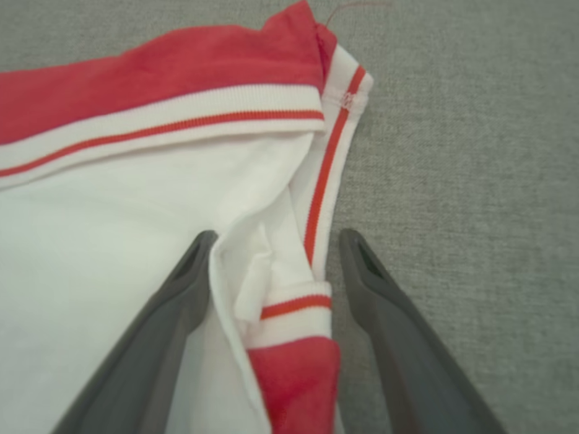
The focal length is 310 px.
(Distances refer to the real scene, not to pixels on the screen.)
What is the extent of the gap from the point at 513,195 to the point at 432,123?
1.44 inches

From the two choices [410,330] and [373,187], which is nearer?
[410,330]

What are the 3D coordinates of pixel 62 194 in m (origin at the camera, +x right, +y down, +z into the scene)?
(-0.083, -0.008, 0.104)

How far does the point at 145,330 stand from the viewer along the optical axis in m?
0.066

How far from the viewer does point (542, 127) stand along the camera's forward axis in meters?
0.116

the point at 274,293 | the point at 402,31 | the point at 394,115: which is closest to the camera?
the point at 274,293

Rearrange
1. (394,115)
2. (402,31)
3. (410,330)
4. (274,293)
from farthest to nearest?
(402,31), (394,115), (274,293), (410,330)

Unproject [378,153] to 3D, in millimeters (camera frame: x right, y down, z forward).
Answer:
(32, -23, 111)

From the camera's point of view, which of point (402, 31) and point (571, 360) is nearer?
point (571, 360)

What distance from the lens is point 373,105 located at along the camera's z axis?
11.9cm

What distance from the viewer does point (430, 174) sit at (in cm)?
10.7

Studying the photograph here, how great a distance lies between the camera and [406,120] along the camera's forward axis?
11.6cm

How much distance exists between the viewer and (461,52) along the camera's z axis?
0.132 metres

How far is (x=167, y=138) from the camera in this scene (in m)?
0.109

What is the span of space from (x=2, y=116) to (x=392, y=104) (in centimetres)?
16.2

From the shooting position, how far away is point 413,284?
3.68 inches

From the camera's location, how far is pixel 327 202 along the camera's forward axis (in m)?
0.104

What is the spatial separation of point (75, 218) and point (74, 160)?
0.93 inches

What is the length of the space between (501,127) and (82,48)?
190 millimetres

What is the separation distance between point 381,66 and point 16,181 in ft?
0.498

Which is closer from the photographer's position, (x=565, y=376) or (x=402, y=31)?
(x=565, y=376)

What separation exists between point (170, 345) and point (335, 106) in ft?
0.317

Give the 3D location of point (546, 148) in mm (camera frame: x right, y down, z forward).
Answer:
(91, -24, 112)
